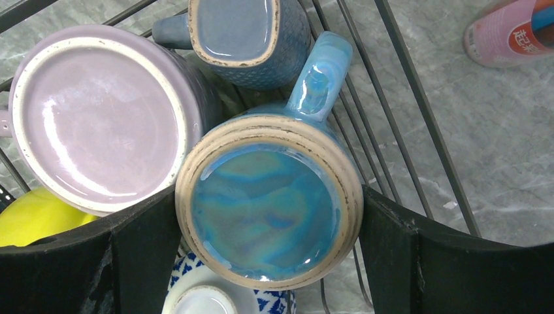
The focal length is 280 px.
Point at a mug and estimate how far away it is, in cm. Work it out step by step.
Position in the image: (270, 197)
Endpoints: (242, 115), (353, 242)
Apparent size = √((353 - 242)² + (242 - 115)²) = 169 px
Actual size ≈ 7.3 cm
Depth = focal length × actual size / apparent size = 280 × 7.3 / 169 = 12.1 cm
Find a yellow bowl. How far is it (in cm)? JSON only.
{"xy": [37, 217], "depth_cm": 16.0}
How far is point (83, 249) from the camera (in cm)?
6.9
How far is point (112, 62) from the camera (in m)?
0.137
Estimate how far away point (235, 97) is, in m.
0.245
